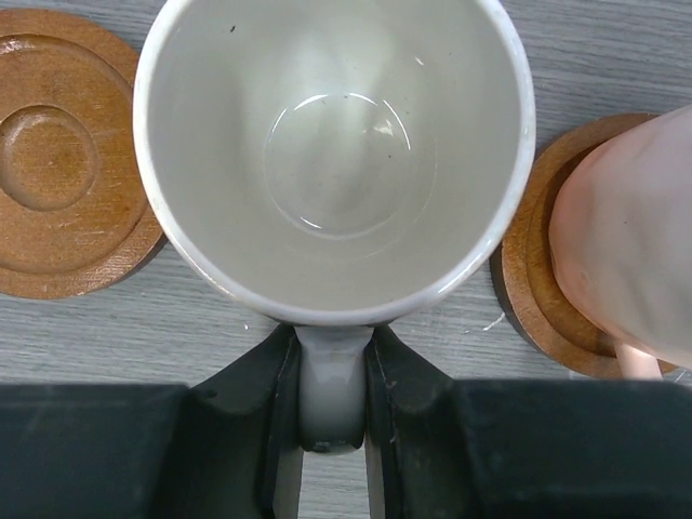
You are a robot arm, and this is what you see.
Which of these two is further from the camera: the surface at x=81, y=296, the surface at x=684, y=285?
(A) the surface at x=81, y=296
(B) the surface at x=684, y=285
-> A
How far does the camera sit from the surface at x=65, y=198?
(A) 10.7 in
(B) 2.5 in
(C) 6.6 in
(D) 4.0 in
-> C
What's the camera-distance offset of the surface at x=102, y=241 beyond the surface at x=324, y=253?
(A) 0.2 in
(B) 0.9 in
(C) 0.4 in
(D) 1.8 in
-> B
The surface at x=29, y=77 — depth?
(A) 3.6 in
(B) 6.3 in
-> B
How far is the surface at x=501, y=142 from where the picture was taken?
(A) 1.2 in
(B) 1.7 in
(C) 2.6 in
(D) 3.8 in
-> D
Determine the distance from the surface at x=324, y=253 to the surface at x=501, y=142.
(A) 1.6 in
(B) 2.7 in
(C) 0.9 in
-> B
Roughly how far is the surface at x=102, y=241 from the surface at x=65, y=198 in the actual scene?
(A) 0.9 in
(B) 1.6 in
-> A
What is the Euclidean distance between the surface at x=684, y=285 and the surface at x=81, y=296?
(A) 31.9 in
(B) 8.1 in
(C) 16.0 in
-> B
